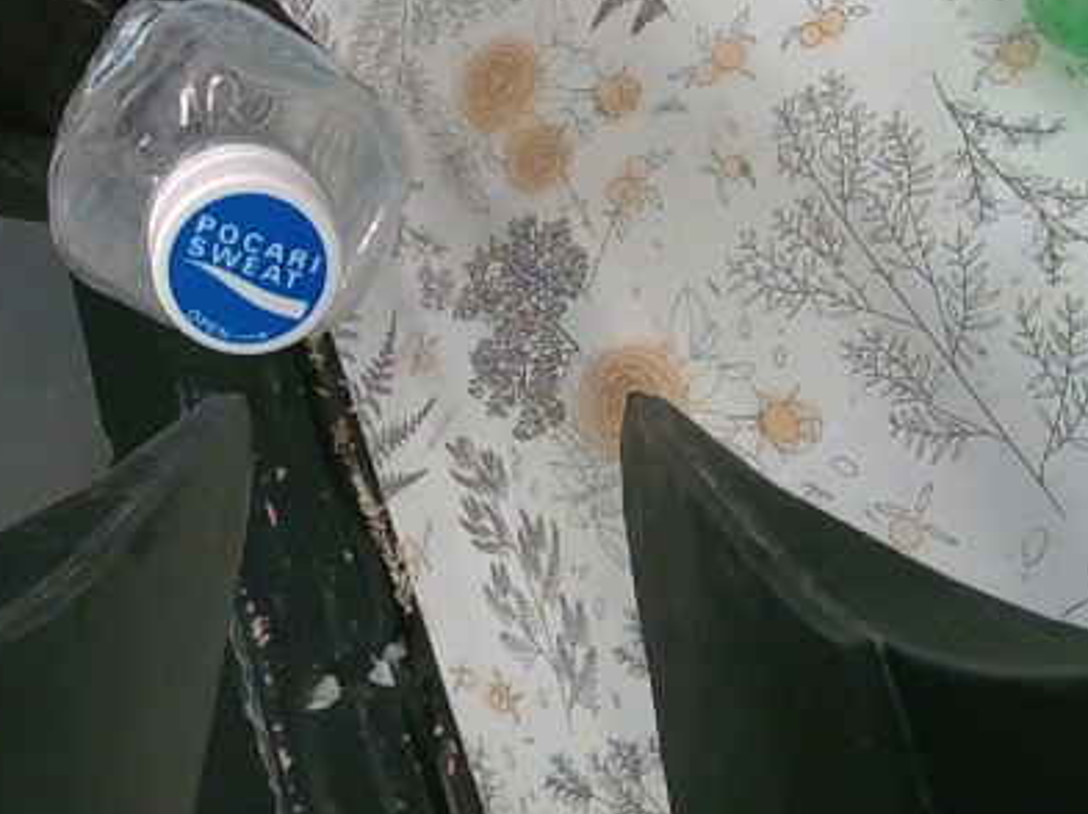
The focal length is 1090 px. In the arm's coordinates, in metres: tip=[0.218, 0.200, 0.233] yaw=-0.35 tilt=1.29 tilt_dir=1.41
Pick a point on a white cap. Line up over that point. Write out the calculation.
White cap: at (245, 239)
Going straight down, the gripper lands at: (859, 557)
Error right in the image ≈ -0.029 m
Error up in the image ≈ 0.029 m
Image right, in the arm's axes = (cos(yaw), sin(yaw)) = (cos(-0.35), sin(-0.35)) = (0.939, -0.343)
Image up, in the arm's axes = (-sin(yaw), cos(yaw)) = (0.343, 0.939)
Move = error right × image right + error up × image up = -0.029 × (0.939, -0.343) + 0.029 × (0.343, 0.939) = (-0.017, 0.037) m
Goal = tip + move = (0.218, 0.200) + (-0.017, 0.037) = (0.201, 0.237) m
Length of the move = √((-0.017)² + 0.037²) = 0.041 m
Lined up to begin with (within 0.02 m)? 0.041 ≥ 0.02, so no
